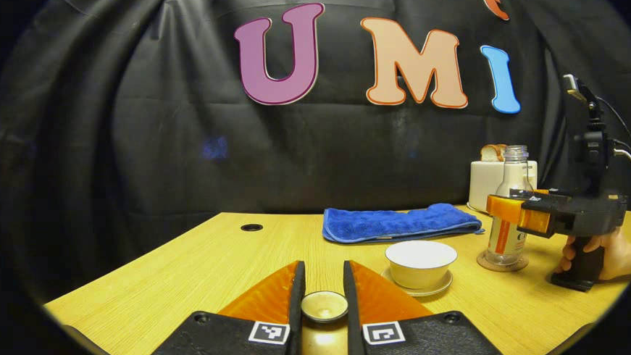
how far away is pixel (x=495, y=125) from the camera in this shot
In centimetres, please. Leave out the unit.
57.5
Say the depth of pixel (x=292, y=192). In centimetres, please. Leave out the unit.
64.7
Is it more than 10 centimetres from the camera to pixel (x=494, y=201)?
yep
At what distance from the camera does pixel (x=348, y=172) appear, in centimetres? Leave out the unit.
62.3
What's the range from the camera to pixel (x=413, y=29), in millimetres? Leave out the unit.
521
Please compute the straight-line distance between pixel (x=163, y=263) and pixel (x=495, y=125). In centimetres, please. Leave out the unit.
94.7
